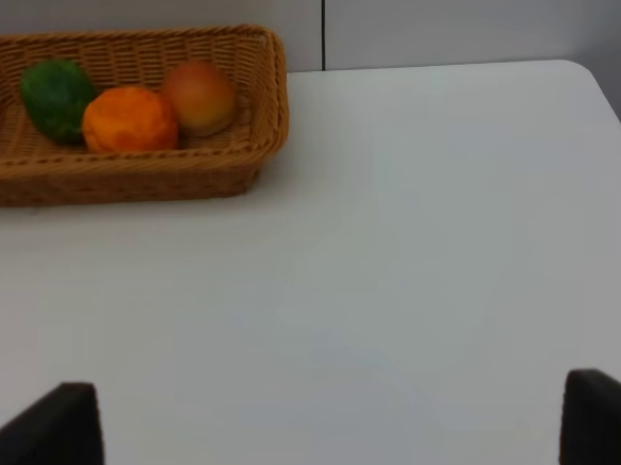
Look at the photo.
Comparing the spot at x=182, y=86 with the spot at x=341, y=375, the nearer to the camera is the spot at x=341, y=375.
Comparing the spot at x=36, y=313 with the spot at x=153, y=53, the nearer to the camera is the spot at x=36, y=313.
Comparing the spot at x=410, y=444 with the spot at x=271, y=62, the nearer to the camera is the spot at x=410, y=444.
